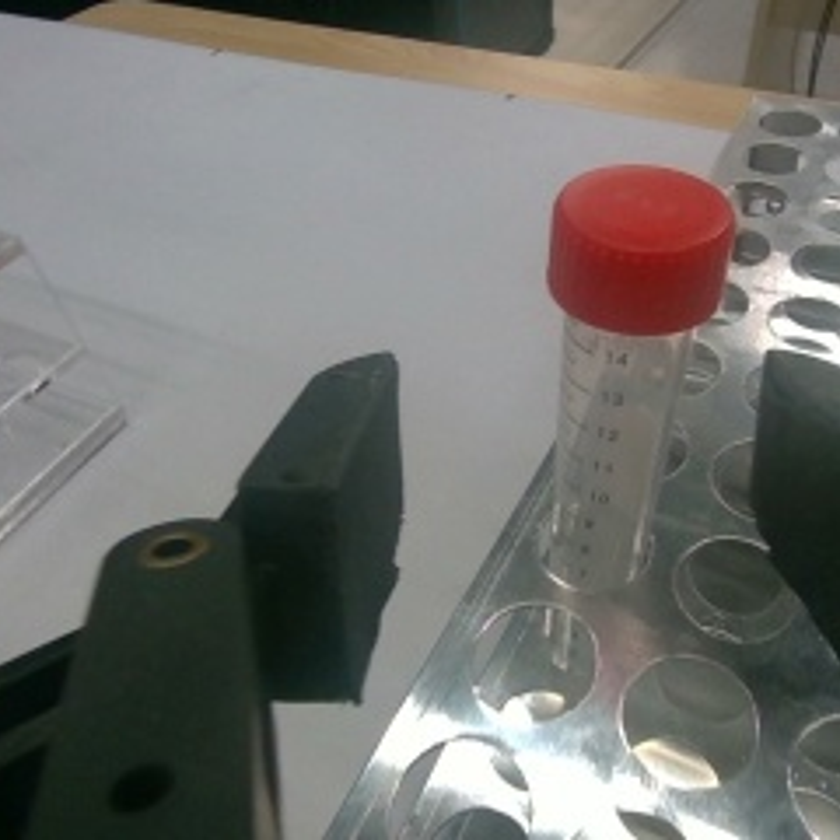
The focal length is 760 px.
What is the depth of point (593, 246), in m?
0.084
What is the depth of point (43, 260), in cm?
31.8
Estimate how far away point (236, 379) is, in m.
0.265
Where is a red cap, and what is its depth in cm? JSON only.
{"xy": [638, 246], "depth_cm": 8.2}
